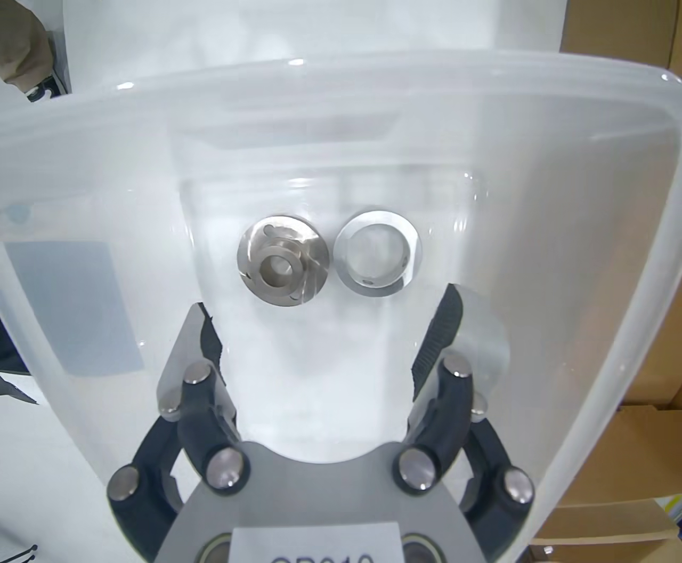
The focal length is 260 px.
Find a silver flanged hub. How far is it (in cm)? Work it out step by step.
Pixel: (283, 257)
Opposite edges: (237, 250), (328, 270)
Size in the image = √((328 − 237)² + (270 − 250)²) = 93 px
Real size ≈ 5.7 cm
Distance = focal length × real size / size in the image = 260 × 5.7 / 93 = 15.9 cm
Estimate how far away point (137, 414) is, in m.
0.21
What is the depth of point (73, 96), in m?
0.13
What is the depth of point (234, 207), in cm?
15.0
